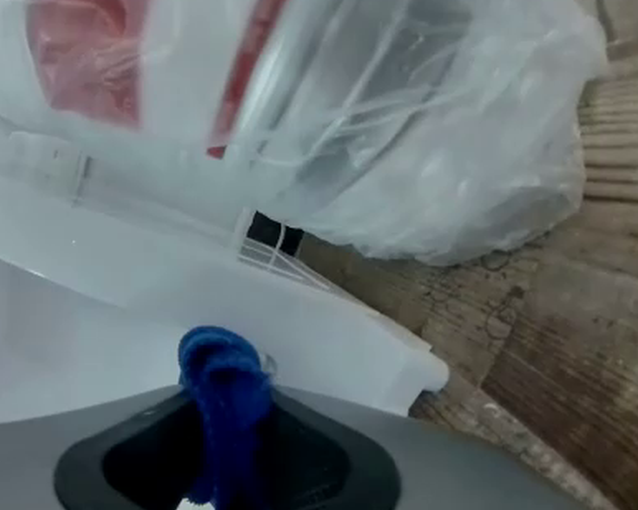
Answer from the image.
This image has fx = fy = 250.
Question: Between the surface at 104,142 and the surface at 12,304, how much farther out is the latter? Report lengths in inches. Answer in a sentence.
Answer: The distance from the camera to the surface at 12,304 exceeds that to the surface at 104,142 by 2.0 inches.

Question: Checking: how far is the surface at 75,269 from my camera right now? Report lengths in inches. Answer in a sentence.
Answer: In this image, the depth of the surface at 75,269 is roughly 3.0 inches.

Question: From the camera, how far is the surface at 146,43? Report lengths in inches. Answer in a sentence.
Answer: The range from the camera to the surface at 146,43 is 2.3 inches.

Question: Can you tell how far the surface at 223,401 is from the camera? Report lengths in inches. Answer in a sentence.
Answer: The distance between the lens and the surface at 223,401 is 3.3 inches.

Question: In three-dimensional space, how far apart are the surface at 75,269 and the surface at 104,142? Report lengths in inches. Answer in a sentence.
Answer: As the crow flies, the surface at 75,269 to the surface at 104,142 is 3.0 inches.

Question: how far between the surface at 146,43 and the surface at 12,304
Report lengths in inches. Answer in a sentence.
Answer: distance from the surface at 146,43 to the surface at 12,304 is roughly 13.7 inches

